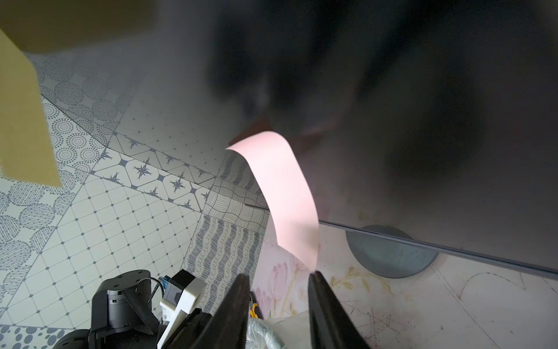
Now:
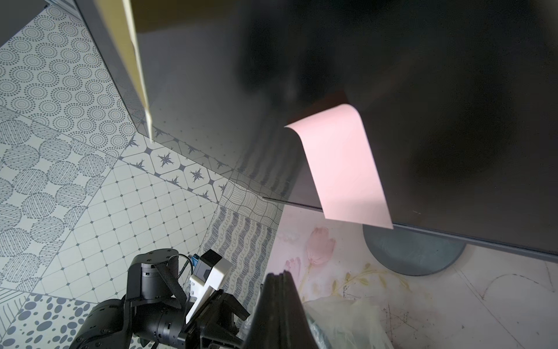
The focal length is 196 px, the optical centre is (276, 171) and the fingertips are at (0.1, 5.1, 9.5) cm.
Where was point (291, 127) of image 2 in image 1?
[234, 149]
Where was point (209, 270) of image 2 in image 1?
[180, 293]
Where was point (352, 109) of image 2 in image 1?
[279, 136]
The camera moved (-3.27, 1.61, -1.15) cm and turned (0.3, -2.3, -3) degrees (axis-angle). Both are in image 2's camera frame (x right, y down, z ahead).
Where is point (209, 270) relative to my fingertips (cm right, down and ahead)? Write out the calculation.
Match in image 1: (180, 293)
Lens distortion: small
Without the rotation = (180, 293) rotated by (-0.3, 2.3, 3) degrees = (183, 287)
Shift in x = 183 - 209 = -26 px
Pixels from centre = 183 - 276 = -93 px
Depth = (focal length · move right - pixels from centre · move ahead) / shift = (196 · (-3.27) - (-93) · (-1.15)) / (-26) = (-640.92 - 106.95) / (-26) = -747.87 / (-26) = 28.8 cm
Right of the camera ≈ -9.8 cm
Down from the camera ≈ 13.6 cm
Offset = (right, down, depth) - fingertips = (-9.8, 13.6, 28.8) - (0.1, 5.1, 9.5) = (-9.9, 8.5, 19.3) cm
Between the fingers? no
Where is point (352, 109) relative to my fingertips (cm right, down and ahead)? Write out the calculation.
Match in image 1: (279, 136)
Lens distortion: small
Without the rotation = (279, 136) rotated by (-0.3, 2.3, 3) degrees = (289, 137)
Shift in x = 289 - 352 = -63 px
Pixels from centre = 289 - 276 = 13 px
Depth = (focal length · move right - pixels from centre · move ahead) / shift = (196 · (-3.27) - 13 · (-1.15)) / (-63) = (-640.92 - (-14.95)) / (-63) = -625.97 / (-63) = 9.9 cm
Right of the camera ≈ 3.9 cm
Down from the camera ≈ -2.9 cm
Offset = (right, down, depth) - fingertips = (3.9, -2.9, 9.9) - (0.1, 5.1, 9.5) = (3.8, -8.0, 0.4) cm
Between the fingers? no
